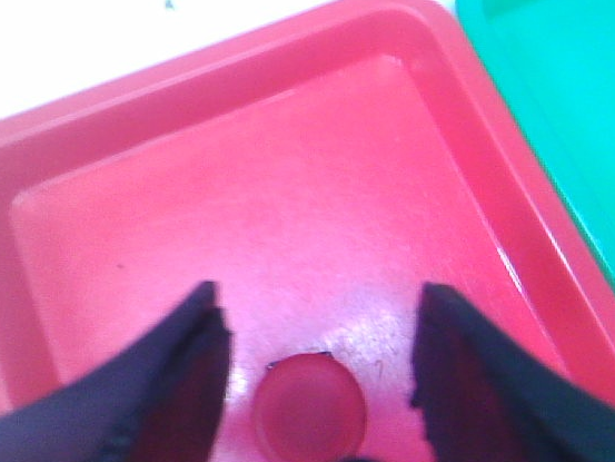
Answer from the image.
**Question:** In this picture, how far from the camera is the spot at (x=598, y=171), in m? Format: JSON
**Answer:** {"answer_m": 0.279}

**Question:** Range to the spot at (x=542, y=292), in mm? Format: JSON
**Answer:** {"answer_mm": 254}

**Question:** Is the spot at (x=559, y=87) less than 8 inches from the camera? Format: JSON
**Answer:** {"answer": false}

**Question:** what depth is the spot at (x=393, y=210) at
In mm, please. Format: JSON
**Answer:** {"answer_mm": 274}

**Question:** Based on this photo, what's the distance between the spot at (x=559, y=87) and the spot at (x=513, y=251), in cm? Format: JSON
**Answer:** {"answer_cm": 10.0}

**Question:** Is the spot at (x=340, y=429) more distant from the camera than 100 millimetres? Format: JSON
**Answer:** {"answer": true}

